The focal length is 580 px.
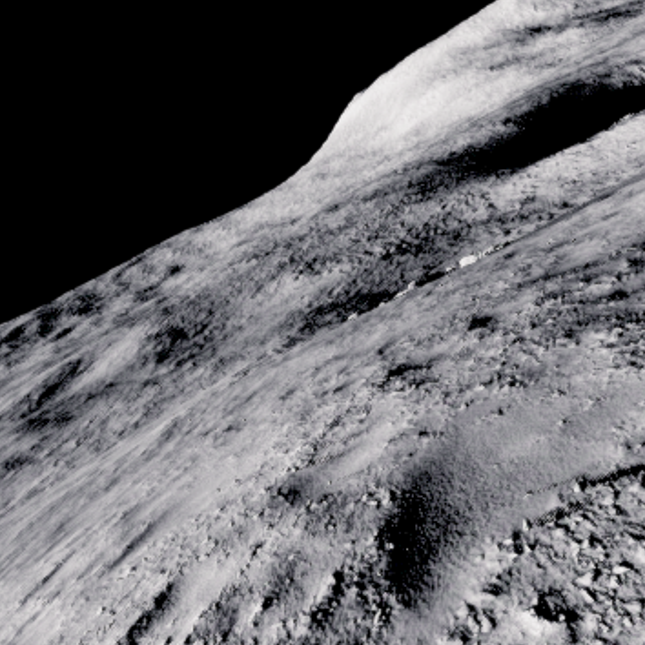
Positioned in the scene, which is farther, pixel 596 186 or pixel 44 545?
pixel 596 186

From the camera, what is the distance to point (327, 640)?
224 cm

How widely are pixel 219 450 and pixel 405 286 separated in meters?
31.2

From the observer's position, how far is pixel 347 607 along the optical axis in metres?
2.36

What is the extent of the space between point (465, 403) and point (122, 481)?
9.29 meters

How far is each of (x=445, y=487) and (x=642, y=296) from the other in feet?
7.56

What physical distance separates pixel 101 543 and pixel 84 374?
3080 inches

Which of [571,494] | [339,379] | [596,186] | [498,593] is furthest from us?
[596,186]

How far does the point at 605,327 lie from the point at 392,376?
8.47ft

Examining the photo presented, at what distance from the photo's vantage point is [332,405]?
21.5ft

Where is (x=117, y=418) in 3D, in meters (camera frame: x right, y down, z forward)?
(-14.75, 6.93, 43.79)

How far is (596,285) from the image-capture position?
5017mm

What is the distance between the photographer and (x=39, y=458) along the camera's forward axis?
4437 cm

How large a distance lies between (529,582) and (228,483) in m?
4.39

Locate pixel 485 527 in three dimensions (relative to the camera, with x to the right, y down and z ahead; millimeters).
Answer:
(661, 824, 2320)

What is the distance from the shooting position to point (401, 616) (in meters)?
2.10

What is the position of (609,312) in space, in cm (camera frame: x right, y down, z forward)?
(209, -7, 408)

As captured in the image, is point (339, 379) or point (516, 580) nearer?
point (516, 580)

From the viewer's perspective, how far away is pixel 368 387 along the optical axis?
627 centimetres

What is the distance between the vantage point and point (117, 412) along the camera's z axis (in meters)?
46.1

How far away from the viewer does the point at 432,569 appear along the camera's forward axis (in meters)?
2.26

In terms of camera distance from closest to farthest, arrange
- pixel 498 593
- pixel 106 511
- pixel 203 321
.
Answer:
pixel 498 593
pixel 106 511
pixel 203 321

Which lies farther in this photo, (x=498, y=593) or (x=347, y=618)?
(x=347, y=618)
